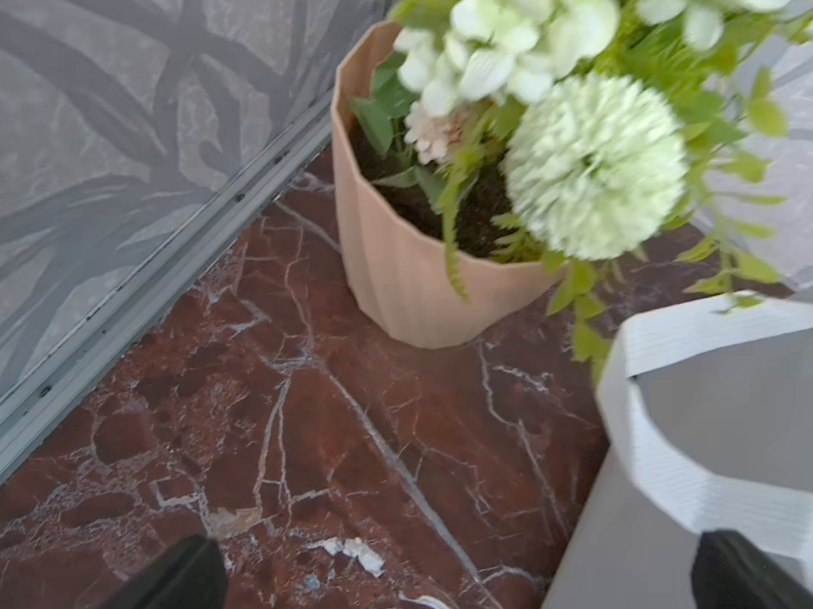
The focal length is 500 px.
end effector to the potted flower arrangement at pixel (409, 265) axial - 20.0 centimetres.
left or right the potted flower arrangement at pixel (409, 265) - Left.
